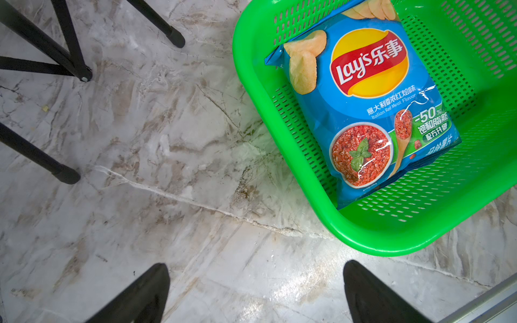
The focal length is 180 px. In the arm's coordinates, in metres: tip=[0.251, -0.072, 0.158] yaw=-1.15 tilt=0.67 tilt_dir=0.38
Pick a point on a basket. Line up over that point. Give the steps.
Basket: at (462, 34)
Going straight down, the gripper lands at: (253, 231)
Offset right in the image ≈ 0.301 m
Offset up in the image ≈ 0.254 m
Image right, in the arm's axes = (cos(yaw), sin(yaw)) = (cos(-1.15), sin(-1.15)) = (0.408, -0.913)
Image up, in the arm's axes = (-sin(yaw), cos(yaw)) = (0.913, 0.408)
Move = offset right · image right + offset up · image up = 0.301 · (0.408, -0.913) + 0.254 · (0.913, 0.408) = (0.355, -0.171) m
New position = tip + move = (0.251, -0.072) + (0.355, -0.171) = (0.606, -0.243) m
Distance to move = √(0.355² + (-0.171)²) = 0.394 m
Already lined up (within 0.02 m)? 0.394 ≥ 0.02, so no
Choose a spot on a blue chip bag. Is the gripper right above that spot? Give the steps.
Blue chip bag: at (381, 125)
Going straight down, the gripper lands at: (253, 231)
Offset right in the image ≈ 0.130 m
Offset up in the image ≈ 0.104 m
Image right, in the arm's axes = (cos(yaw), sin(yaw)) = (cos(-1.15), sin(-1.15)) = (0.408, -0.913)
Image up, in the arm's axes = (-sin(yaw), cos(yaw)) = (0.913, 0.408)
Move = offset right · image right + offset up · image up = 0.130 · (0.408, -0.913) + 0.104 · (0.913, 0.408) = (0.148, -0.076) m
New position = tip + move = (0.251, -0.072) + (0.148, -0.076) = (0.399, -0.148) m
Distance to move = √(0.148² + (-0.076)²) = 0.166 m
Lined up (within 0.02 m)? 0.166 ≥ 0.02, so no
